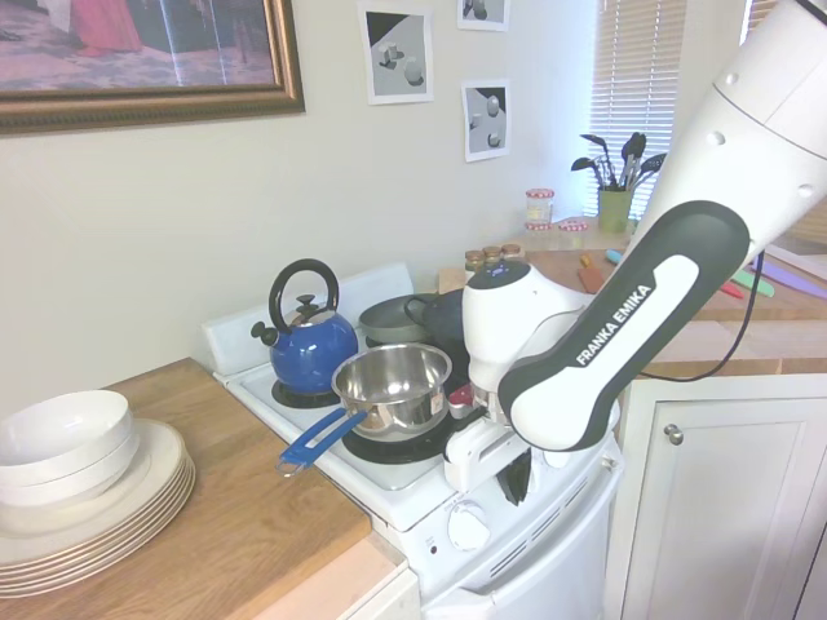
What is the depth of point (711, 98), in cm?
35.1
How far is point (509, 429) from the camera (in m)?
0.610
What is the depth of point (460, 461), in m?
0.571
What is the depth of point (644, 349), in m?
0.378
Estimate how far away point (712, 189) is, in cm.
33.8
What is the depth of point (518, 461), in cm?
65.7
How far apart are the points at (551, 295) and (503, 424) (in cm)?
16.8
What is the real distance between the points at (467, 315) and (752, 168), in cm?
28.6
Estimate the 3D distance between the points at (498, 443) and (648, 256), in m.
0.325
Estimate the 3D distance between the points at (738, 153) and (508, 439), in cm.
39.5
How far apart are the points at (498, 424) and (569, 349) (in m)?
0.211
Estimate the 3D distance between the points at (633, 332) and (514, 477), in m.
0.348
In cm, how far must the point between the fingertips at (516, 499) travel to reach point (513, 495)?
3.3
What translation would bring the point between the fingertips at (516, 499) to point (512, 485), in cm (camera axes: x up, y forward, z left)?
3.3, -3.7, 1.3
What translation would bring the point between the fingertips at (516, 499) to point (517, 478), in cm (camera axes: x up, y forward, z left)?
4.0, -3.5, 0.5
